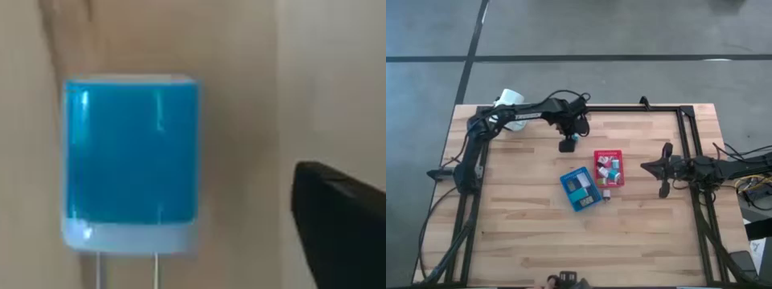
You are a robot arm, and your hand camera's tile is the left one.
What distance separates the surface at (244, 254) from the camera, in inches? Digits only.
5.6

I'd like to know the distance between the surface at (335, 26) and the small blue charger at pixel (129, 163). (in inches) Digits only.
2.4

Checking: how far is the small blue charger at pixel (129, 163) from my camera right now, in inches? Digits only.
4.1

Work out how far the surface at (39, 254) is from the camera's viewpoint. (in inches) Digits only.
5.5

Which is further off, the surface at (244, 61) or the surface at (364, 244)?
surface at (244, 61)

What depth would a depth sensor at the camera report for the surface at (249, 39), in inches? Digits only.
5.2

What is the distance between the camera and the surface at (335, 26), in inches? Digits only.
5.2

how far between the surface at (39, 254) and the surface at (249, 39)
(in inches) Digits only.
2.9

